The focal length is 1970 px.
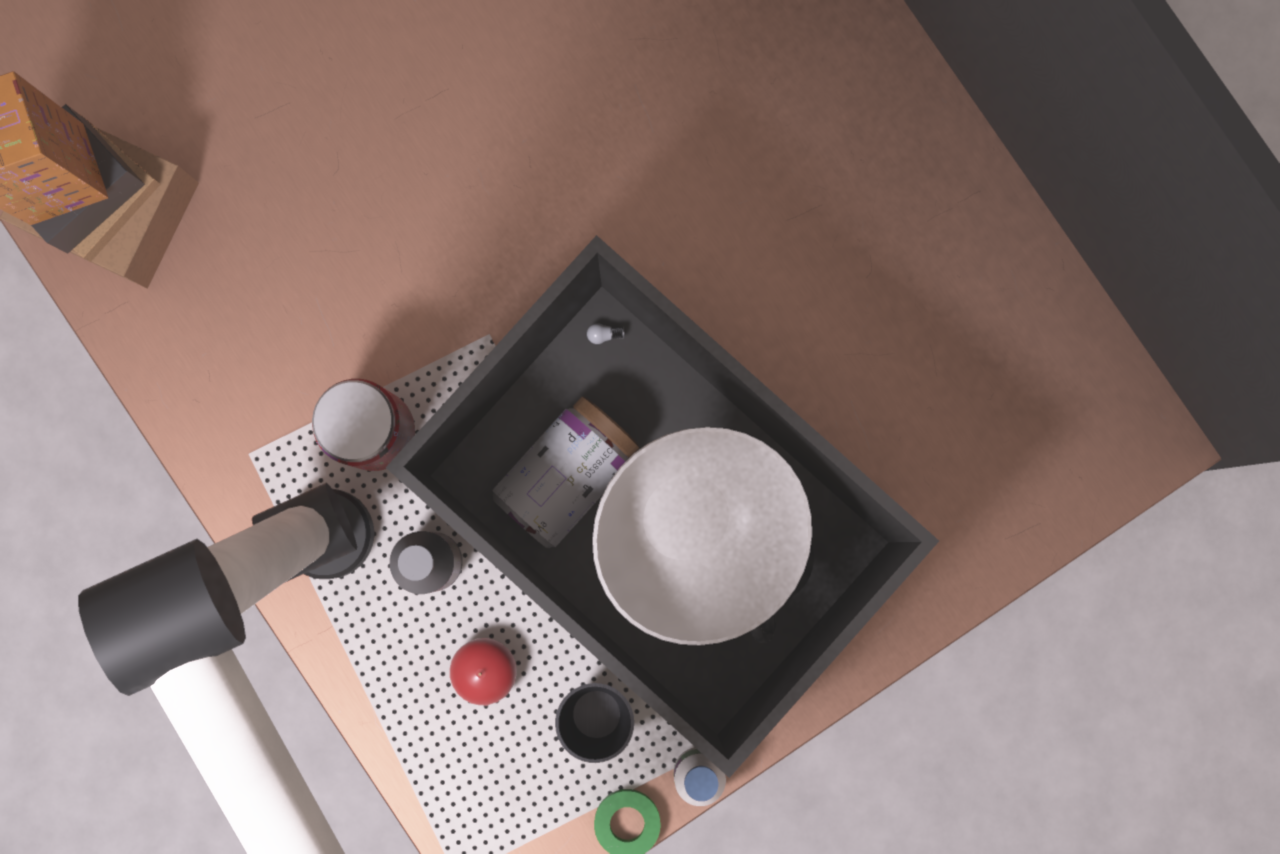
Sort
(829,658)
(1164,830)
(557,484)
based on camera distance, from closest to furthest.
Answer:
(829,658) → (557,484) → (1164,830)

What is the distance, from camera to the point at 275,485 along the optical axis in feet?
6.056

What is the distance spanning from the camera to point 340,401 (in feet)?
5.590

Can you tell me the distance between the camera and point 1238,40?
8.627 feet

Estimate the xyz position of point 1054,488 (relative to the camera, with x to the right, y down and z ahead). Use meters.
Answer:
(0.388, 0.058, 1.850)

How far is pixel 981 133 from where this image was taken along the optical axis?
6.134ft

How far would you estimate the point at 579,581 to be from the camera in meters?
1.838

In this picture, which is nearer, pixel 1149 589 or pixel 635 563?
pixel 635 563

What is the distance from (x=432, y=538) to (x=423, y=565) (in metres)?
0.044

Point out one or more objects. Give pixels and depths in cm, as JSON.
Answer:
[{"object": "bottle", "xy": [698, 778], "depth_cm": 173.6}, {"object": "jar", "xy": [361, 424], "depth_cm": 170.3}]

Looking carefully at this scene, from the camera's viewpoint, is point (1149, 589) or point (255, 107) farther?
point (1149, 589)

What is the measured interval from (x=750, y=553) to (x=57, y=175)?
0.647 meters

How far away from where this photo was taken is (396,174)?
186.6 centimetres

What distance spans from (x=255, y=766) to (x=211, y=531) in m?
0.758

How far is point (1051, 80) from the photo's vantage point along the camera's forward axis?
163.6 cm

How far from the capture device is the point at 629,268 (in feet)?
5.372

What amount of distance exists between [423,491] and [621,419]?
28.0 centimetres

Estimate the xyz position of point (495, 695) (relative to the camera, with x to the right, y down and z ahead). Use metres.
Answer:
(-0.131, 0.243, 1.788)
